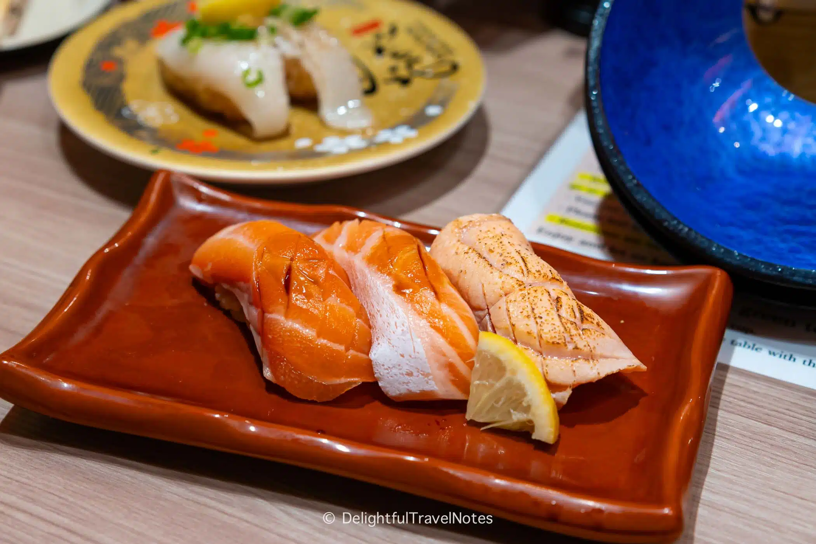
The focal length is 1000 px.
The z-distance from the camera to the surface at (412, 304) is 0.29 m.
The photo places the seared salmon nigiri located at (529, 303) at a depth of 0.29 m.
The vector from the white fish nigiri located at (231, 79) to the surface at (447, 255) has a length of 0.14 m.
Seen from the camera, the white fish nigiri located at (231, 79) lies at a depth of 0.39 m.
